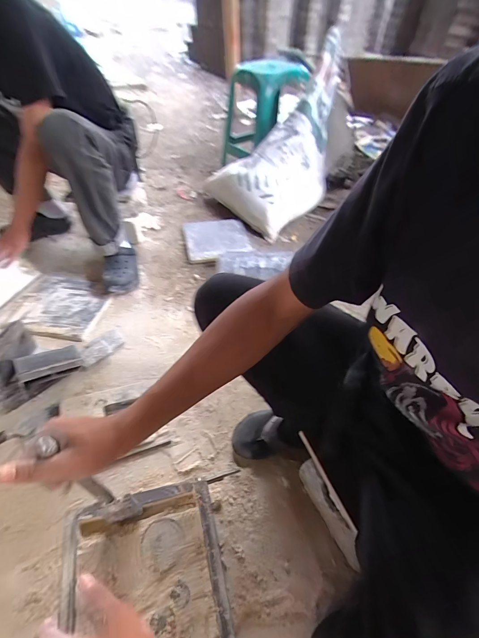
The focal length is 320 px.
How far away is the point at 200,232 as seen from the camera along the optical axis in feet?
4.18

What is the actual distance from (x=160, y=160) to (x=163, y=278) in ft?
2.88

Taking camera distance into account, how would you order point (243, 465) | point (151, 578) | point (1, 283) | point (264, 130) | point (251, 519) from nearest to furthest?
point (151, 578), point (251, 519), point (243, 465), point (1, 283), point (264, 130)

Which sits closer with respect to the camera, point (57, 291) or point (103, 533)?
point (103, 533)

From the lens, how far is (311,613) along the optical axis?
0.56m

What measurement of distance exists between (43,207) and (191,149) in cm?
99.0

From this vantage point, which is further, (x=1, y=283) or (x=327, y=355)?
(x=1, y=283)

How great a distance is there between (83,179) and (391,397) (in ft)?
2.69

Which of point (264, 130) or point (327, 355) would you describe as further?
point (264, 130)

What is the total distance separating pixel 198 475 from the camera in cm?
69.8

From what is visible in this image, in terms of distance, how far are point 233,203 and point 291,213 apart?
0.841 ft

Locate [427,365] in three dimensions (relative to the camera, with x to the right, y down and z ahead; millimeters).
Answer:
(150, 37, 253)

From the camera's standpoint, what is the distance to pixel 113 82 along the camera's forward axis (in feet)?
7.45

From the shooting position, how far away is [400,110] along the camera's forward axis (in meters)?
1.21

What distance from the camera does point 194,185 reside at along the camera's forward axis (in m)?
1.64

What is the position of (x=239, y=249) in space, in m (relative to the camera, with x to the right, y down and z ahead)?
(0.001, -0.262, 1.200)

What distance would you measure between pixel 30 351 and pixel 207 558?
678mm

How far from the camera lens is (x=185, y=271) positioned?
45.11 inches

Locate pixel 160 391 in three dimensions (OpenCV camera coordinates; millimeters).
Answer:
(-93, 86, 374)

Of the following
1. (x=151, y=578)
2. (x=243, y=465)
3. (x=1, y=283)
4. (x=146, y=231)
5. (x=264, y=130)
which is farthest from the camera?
(x=264, y=130)

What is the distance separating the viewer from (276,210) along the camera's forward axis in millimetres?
1290

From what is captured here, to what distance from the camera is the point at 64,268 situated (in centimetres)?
113.2

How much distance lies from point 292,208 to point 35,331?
1060mm
